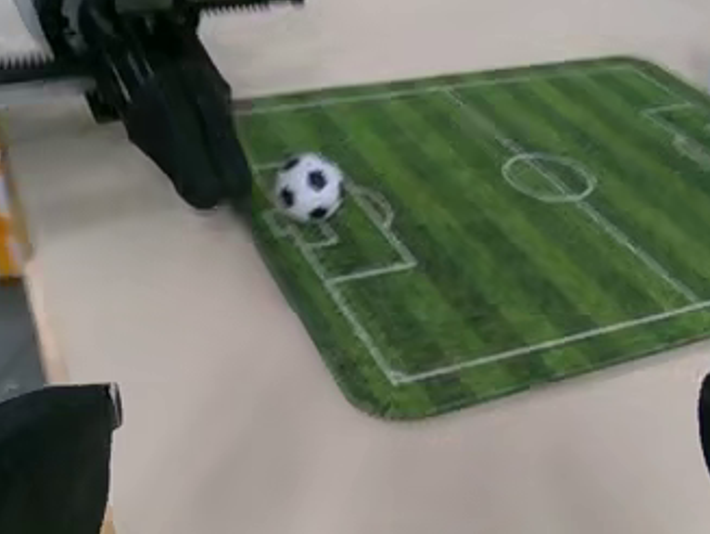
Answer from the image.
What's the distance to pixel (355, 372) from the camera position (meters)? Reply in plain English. Pixel (355, 372) lies at roughly 0.227 meters from the camera.
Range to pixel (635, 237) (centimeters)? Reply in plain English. In this image, the depth of pixel (635, 237) is roughly 28.7 centimeters.
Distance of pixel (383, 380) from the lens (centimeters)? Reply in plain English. The depth of pixel (383, 380) is 22.4 centimeters.
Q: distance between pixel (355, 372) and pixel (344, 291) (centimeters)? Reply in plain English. The distance from pixel (355, 372) to pixel (344, 291) is 3.7 centimeters.
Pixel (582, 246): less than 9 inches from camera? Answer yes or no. No.
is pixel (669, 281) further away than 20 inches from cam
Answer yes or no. No.
